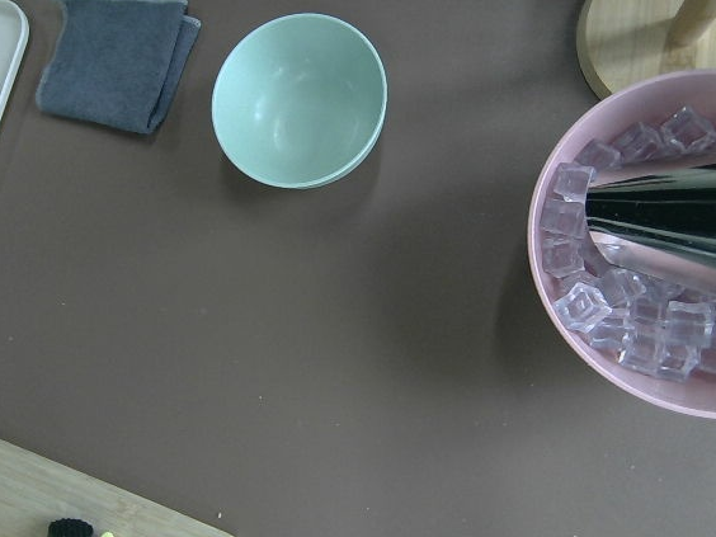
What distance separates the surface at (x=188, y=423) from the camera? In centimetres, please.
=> 47.7
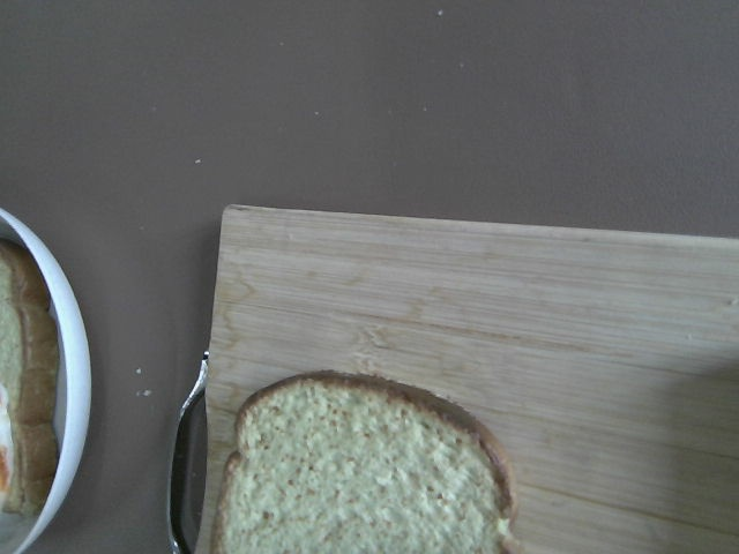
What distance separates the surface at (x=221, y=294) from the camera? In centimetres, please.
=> 22.5
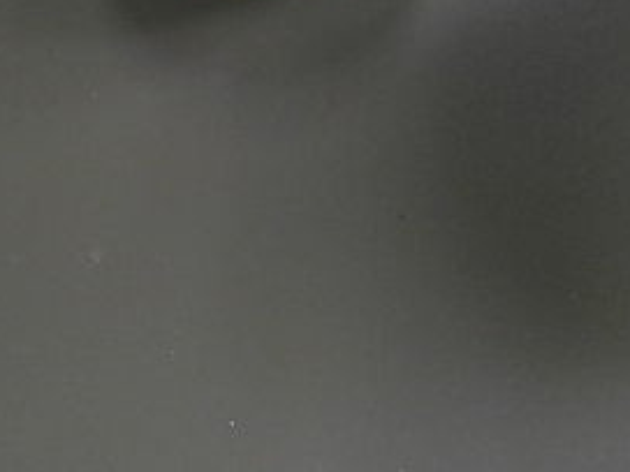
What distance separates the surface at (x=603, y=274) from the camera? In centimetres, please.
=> 40.2
